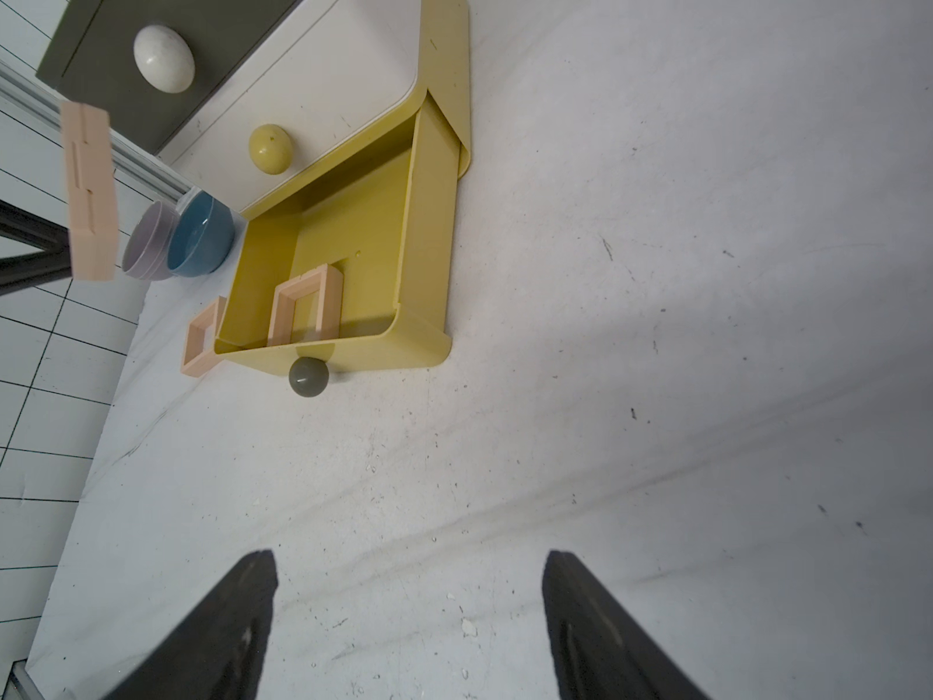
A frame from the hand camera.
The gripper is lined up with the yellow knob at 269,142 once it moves 93 mm to the left and 87 mm up.
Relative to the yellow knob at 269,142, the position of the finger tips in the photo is lower.
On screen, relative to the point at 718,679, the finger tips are higher.
